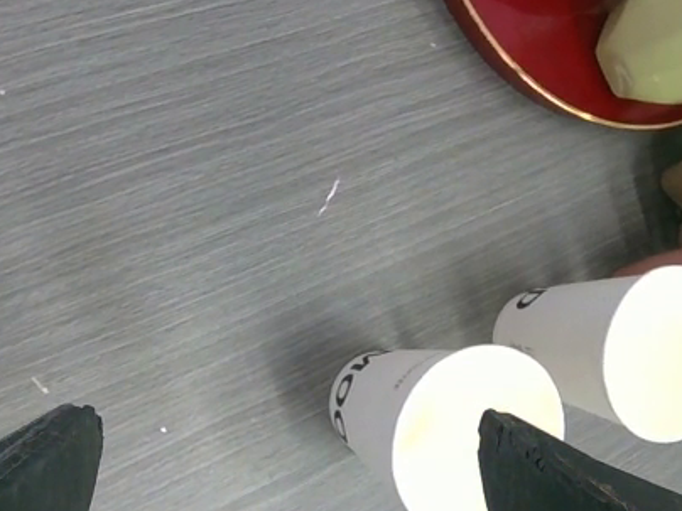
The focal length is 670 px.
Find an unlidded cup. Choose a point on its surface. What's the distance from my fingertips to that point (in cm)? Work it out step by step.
Where the fingertips would meet: at (287, 422), depth ≈ 14.9 cm
Unlidded cup: at (407, 408), depth ≈ 28.1 cm
Forward = object depth − fingertip depth = 28.1 − 14.9 = 13.2 cm
Right of the fingertips ≈ 4.8 cm
Down from the fingertips ≈ 1.1 cm
Total distance = √(forward² + right² + down²) = √(13.2² + 4.8² + 1.1²) = 14.1 cm
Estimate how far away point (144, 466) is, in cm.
35.5
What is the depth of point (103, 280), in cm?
34.1
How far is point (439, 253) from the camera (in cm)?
40.4
